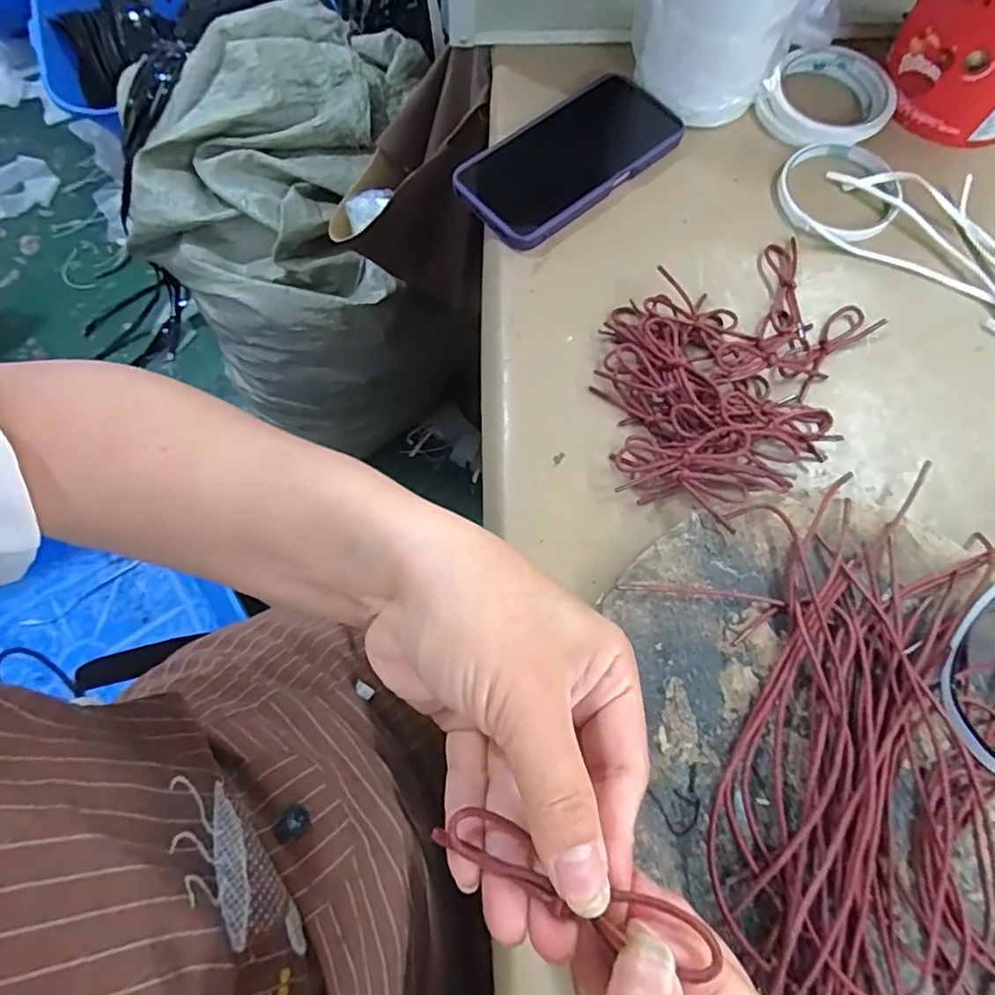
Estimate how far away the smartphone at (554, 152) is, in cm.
42.7
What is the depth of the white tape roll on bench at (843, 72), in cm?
43.4
